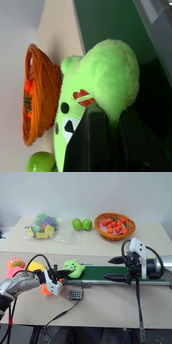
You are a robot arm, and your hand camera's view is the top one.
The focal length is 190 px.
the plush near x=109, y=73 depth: 8.2 cm
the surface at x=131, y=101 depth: 8.3 cm
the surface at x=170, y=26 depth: 10.7 cm
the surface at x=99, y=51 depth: 9.0 cm
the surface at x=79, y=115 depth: 10.7 cm
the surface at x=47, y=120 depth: 44.9 cm
